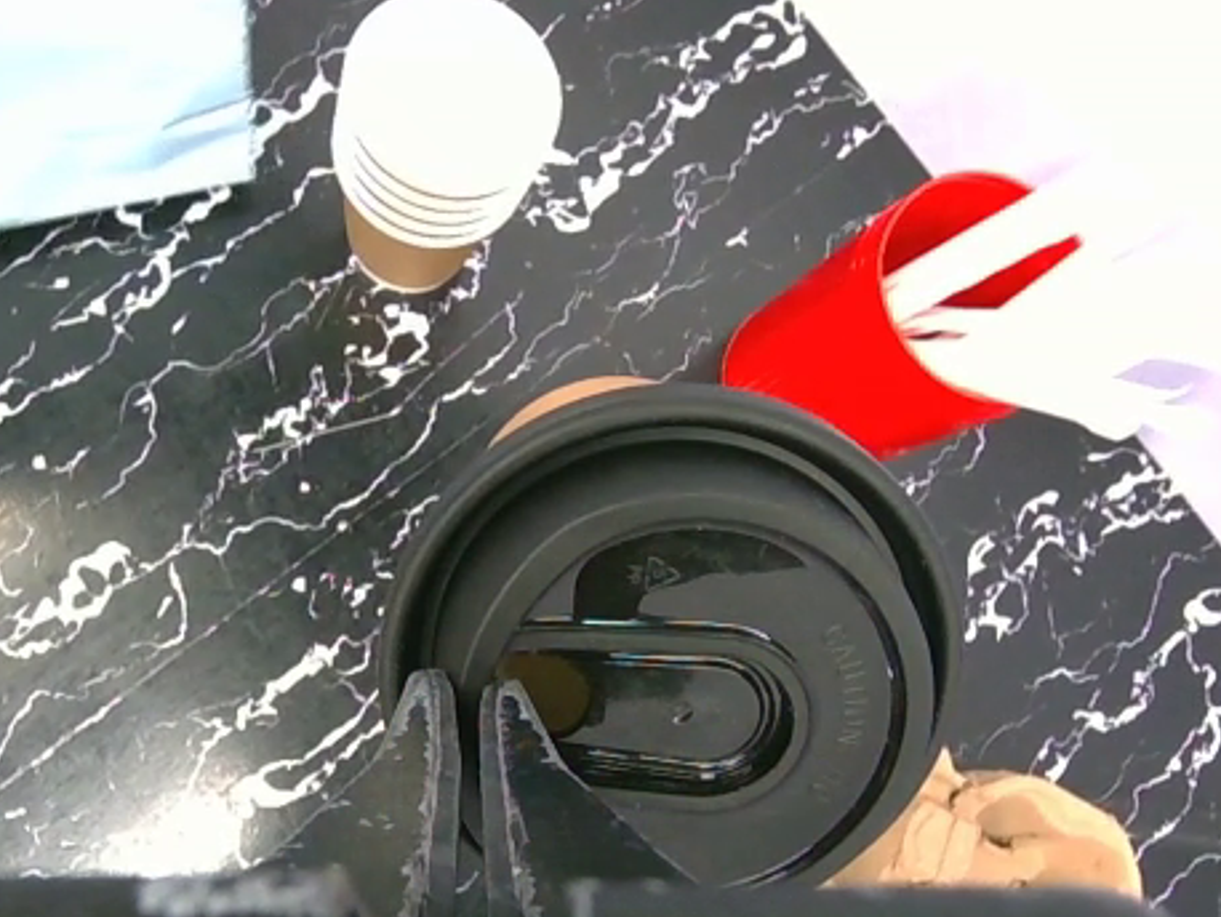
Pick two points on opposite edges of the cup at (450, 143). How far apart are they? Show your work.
Actual span ≈ 8.5 cm
Opposite edges: (334, 124), (541, 158)
Span in the image = √((541 − 334)² + (158 − 124)²) = 210 px
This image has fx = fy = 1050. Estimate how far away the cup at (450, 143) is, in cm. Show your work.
Depth = focal length × actual span / span in the image = 1050 × 8.5 / 210 = 42.5 cm
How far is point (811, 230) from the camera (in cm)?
60.1
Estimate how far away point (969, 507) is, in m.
0.597
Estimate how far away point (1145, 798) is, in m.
0.594
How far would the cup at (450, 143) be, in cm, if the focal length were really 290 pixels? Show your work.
Depth = focal length × actual span / span in the image = 290 × 8.5 / 210 = 11.7 cm
